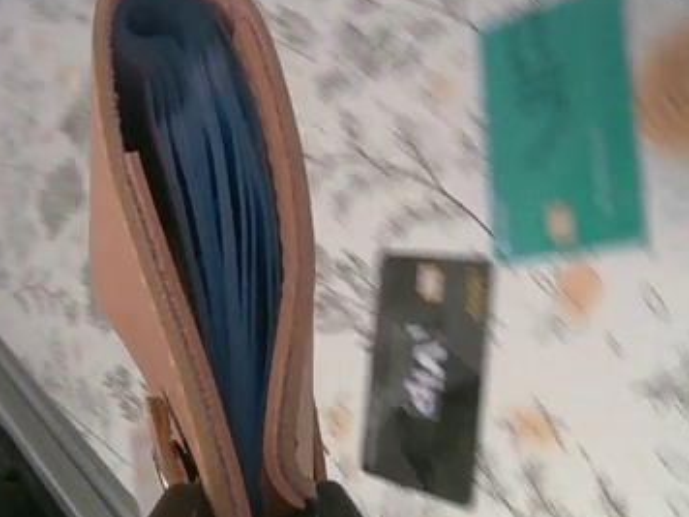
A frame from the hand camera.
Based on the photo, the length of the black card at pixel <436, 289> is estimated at 83 mm.
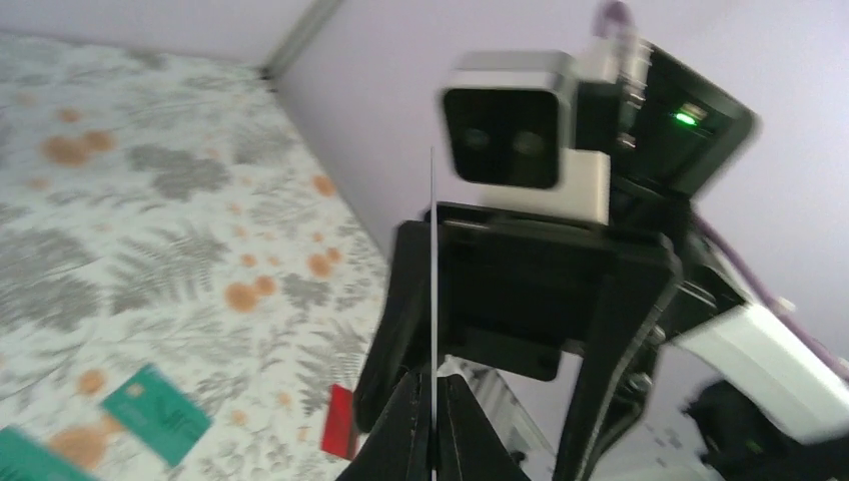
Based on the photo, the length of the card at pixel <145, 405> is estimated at 85 mm.
